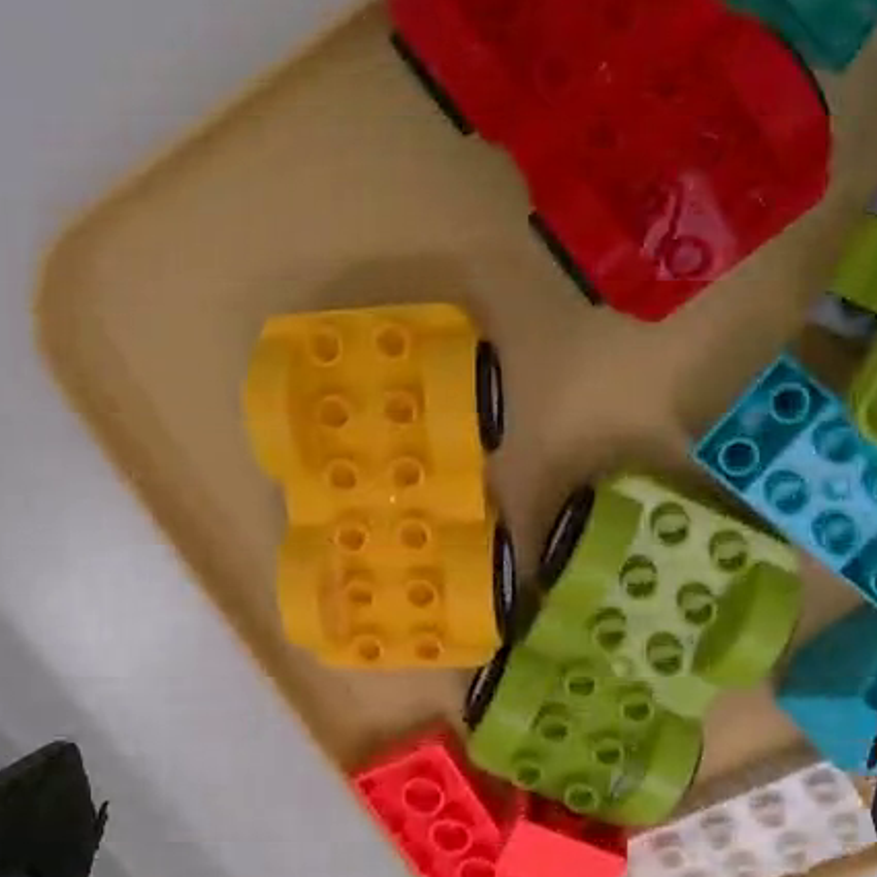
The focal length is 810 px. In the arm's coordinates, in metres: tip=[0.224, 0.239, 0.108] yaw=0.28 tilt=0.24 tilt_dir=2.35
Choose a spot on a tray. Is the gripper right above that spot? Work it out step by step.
Tray: pixel (133, 294)
Spot straight below the gripper: (538, 494)
Offset right in the image ≈ -0.110 m
Offset up in the image ≈ 0.055 m
Image right, in the arm's axes = (cos(yaw), sin(yaw)) = (cos(0.28), sin(0.28)) = (0.961, 0.276)
Image up, in the arm's axes = (-sin(yaw), cos(yaw)) = (-0.276, 0.961)
Move = offset right × image right + offset up × image up = -0.110 × (0.961, 0.276) + 0.055 × (-0.276, 0.961) = (-0.121, 0.022) m
Goal = tip + move = (0.224, 0.239) + (-0.121, 0.022) = (0.103, 0.261) m
Length of the move = √((-0.121)² + 0.022²) = 0.123 m
Lined up (within 0.02 m)? 0.123 ≥ 0.02, so no
